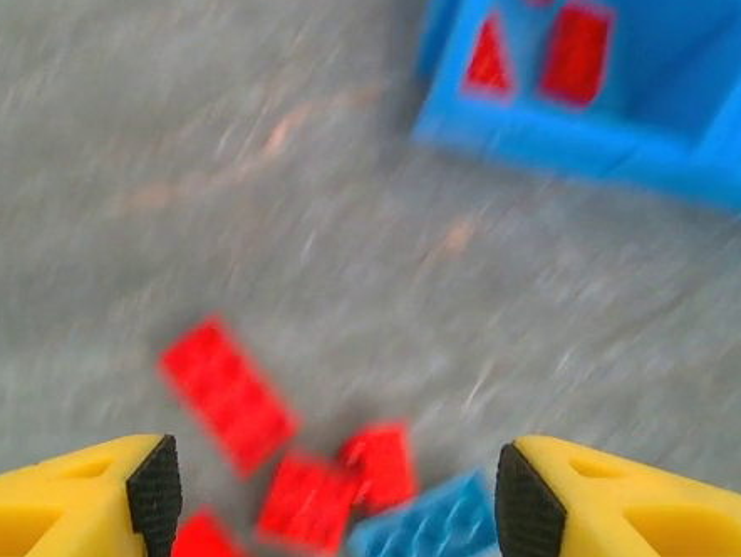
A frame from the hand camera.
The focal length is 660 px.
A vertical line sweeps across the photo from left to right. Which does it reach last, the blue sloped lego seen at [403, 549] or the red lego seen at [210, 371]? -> the blue sloped lego
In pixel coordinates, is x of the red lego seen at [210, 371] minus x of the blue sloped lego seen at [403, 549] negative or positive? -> negative
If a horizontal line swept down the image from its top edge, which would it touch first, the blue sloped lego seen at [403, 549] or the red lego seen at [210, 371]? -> the red lego
